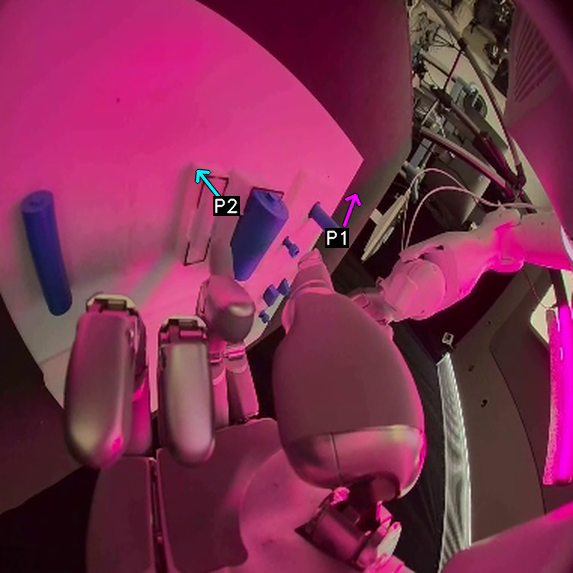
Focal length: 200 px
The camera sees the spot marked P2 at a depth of 3.9 inches.
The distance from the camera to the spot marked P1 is 15.4 inches.
